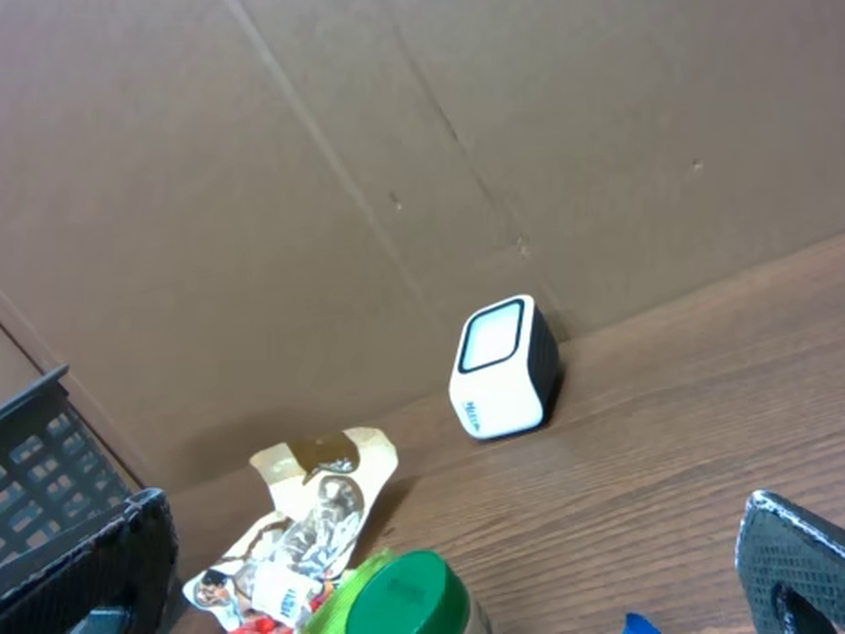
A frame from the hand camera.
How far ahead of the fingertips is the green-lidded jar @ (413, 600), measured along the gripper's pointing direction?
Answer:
Around 14.3 cm to go.
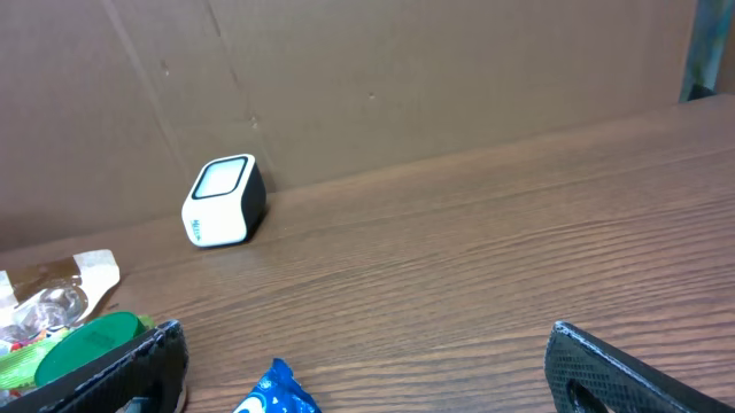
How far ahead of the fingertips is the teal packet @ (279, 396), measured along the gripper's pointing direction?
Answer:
Around 9.9 cm to go.
